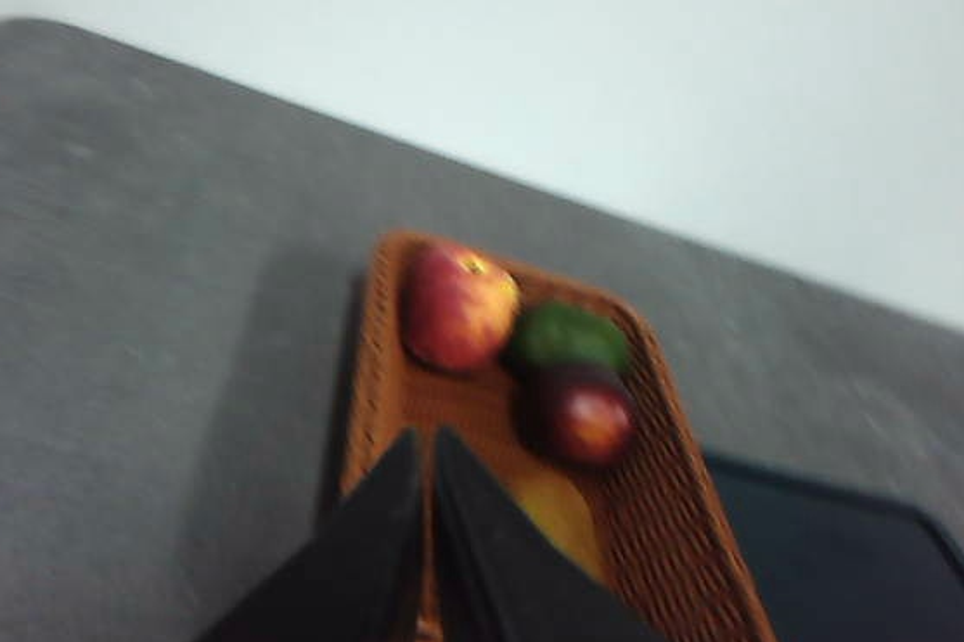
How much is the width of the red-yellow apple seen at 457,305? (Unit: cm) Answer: 7.0 cm
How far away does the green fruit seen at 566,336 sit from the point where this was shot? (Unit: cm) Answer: 48.4 cm
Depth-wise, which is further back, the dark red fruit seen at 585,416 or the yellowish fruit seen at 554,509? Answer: the dark red fruit
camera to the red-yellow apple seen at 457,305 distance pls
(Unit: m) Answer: 0.450 m
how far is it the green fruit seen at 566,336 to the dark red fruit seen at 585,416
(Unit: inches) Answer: 2.7 in
